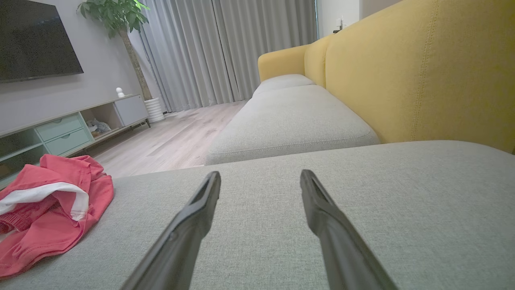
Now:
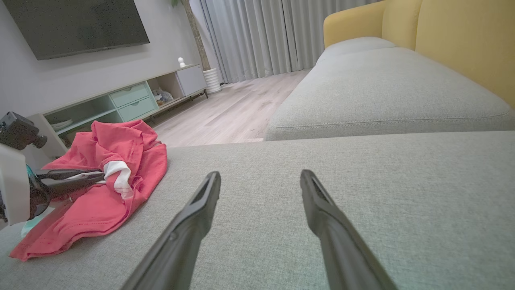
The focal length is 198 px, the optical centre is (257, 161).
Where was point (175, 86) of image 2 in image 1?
[113, 117]
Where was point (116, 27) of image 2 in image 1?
[45, 57]
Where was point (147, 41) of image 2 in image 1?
[80, 71]
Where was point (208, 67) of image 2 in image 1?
[150, 96]
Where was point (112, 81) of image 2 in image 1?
[38, 113]
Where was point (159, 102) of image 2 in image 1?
[94, 133]
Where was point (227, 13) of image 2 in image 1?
[168, 46]
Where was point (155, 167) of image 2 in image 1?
[103, 195]
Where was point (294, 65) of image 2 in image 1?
[236, 96]
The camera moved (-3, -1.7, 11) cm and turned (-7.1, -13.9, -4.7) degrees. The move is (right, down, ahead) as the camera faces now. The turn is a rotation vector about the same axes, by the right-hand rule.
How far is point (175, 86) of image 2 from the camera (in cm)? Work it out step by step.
In image 1: (113, 117)
Lens distortion: small
With the camera's turn undone = (113, 117) rotated by (7.1, 13.9, 4.7) degrees = (177, 89)
Disparity in y = 89 - 86 = 3 px, too small to triangulate
Estimated depth ≈ 255.2 cm
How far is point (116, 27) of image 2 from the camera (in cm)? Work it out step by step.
In image 1: (45, 57)
Lens distortion: too large to triangulate
Estimated depth ≈ 203.2 cm
